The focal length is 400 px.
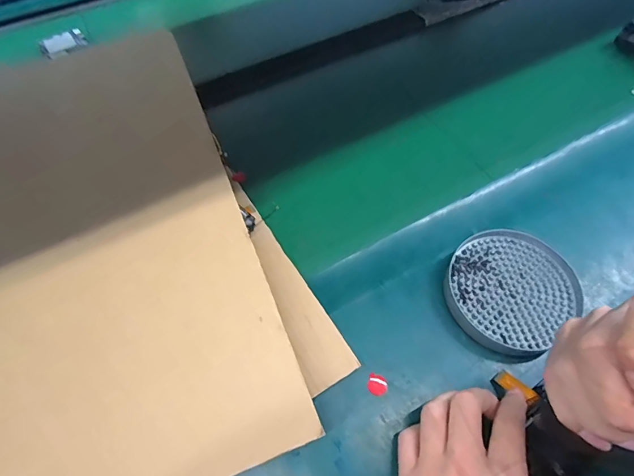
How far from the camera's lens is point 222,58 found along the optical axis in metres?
0.75

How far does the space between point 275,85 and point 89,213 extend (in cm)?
32.2

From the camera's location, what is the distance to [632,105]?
20.03 inches

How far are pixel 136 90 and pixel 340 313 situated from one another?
13.00 inches

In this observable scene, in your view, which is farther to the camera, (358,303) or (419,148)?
(419,148)

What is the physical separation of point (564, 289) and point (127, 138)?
45.5 cm

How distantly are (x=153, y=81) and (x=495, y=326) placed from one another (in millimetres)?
433

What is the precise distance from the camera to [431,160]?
47.7 centimetres

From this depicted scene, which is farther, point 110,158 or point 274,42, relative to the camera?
point 274,42

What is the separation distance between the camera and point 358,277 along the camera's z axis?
1.235 ft

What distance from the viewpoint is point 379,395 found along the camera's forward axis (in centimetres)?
32.4

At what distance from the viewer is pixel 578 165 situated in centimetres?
43.8

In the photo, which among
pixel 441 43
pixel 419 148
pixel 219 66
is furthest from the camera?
pixel 219 66

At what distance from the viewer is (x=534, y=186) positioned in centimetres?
42.4

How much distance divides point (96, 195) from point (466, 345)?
375mm

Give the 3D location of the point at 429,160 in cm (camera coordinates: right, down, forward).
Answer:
(13.6, -9.3, 47.7)

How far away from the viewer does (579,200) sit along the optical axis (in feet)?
1.37

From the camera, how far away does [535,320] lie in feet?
1.13

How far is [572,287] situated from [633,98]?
330 mm

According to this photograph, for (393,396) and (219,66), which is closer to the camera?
(393,396)

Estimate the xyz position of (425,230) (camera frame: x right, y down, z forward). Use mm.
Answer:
(110, -7, 402)

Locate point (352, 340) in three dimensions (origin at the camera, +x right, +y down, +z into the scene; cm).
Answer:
(3.1, 8.9, 34.4)

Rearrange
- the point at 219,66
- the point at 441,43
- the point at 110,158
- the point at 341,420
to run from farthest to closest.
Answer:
1. the point at 219,66
2. the point at 441,43
3. the point at 110,158
4. the point at 341,420
